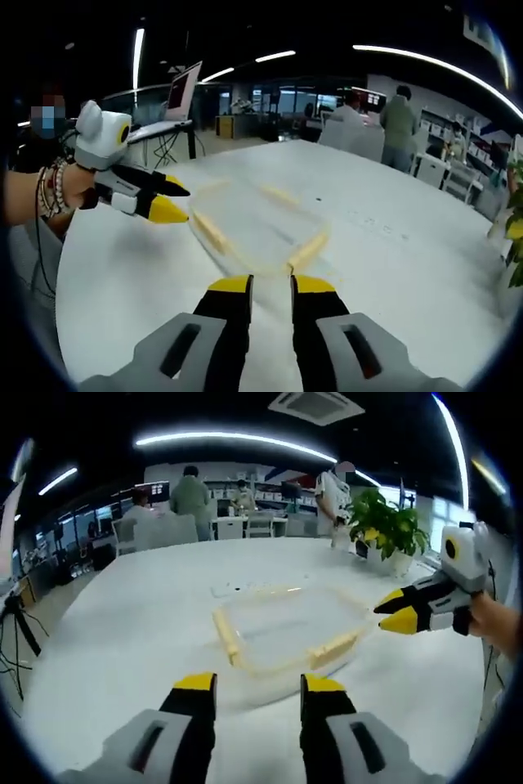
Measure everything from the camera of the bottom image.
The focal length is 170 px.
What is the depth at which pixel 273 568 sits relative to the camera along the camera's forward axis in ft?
1.705

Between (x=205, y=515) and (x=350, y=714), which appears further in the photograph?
(x=205, y=515)

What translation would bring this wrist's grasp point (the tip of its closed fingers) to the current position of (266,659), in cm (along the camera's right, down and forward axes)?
(1.3, 3.2, 8.5)

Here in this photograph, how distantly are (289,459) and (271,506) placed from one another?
1.790m

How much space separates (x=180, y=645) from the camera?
0.742 feet

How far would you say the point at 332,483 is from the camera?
1.201 meters

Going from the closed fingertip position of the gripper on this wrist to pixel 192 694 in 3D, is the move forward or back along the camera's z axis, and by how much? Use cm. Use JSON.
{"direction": "back", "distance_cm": 4.5}

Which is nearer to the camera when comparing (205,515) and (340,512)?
(340,512)

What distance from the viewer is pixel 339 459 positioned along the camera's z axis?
3.195m

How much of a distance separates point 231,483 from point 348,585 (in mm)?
5445

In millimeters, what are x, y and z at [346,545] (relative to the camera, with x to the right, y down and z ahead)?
(464, -262, 796)

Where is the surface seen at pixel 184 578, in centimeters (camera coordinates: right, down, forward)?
(-19.7, -4.4, 43.0)

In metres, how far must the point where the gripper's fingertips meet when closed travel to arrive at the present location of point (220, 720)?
0.084

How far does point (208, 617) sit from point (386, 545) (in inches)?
23.27

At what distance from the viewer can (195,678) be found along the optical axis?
9.5 centimetres

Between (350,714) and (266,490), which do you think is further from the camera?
(266,490)

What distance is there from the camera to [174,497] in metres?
1.894

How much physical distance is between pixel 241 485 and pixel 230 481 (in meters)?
0.940

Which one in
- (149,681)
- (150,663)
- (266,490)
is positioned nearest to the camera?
(149,681)

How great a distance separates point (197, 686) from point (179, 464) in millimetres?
5803

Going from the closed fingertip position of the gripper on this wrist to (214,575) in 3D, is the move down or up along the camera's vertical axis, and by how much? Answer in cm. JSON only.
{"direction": "up", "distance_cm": 10.3}

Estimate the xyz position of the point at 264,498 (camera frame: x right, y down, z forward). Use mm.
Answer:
(189, -3199, 5088)

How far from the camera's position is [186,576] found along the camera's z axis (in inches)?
17.61

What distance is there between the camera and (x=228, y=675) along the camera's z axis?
189 mm

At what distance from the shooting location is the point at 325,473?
1187 mm

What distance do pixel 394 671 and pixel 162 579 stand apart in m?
0.551

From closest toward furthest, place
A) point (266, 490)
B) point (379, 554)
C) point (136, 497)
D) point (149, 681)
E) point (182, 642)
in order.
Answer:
point (149, 681)
point (182, 642)
point (379, 554)
point (136, 497)
point (266, 490)
